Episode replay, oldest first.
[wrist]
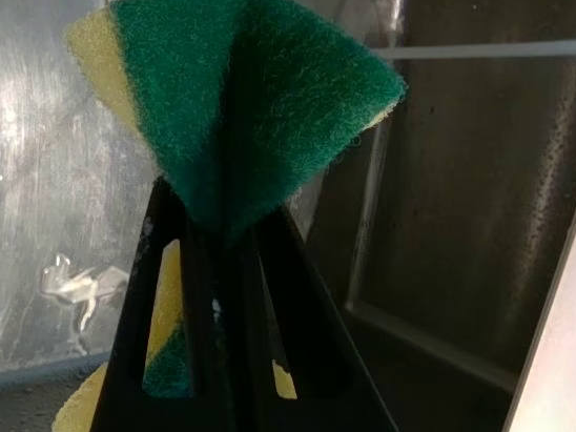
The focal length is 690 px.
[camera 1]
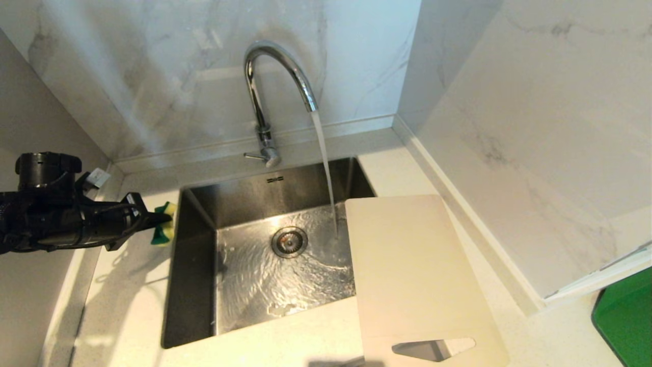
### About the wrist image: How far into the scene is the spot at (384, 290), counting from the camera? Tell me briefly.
Around 26 inches.

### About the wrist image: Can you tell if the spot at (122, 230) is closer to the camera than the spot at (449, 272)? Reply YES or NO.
YES

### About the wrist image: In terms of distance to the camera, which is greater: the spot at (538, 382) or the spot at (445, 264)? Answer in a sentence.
The farther one is the spot at (445, 264).

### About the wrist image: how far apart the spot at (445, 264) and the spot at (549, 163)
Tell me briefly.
roughly 5 inches

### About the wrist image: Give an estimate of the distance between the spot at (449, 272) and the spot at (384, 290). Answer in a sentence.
That's roughly 3 inches.

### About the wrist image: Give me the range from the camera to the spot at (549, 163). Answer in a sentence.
I'd estimate 22 inches.

